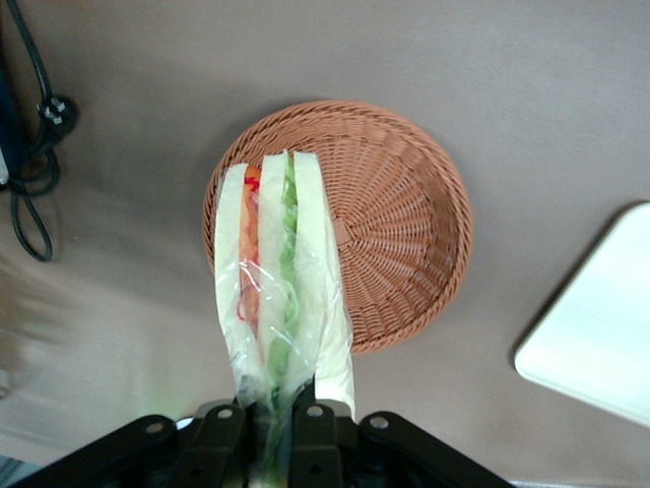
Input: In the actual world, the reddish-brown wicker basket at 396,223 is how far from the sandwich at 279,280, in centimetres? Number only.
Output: 32.9
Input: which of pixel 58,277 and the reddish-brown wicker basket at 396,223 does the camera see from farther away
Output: pixel 58,277
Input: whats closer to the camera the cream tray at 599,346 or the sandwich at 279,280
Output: sandwich
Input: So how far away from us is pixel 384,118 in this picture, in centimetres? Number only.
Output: 37.4
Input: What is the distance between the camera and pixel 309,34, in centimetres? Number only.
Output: 39.5
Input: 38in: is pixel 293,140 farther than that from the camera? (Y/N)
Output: N
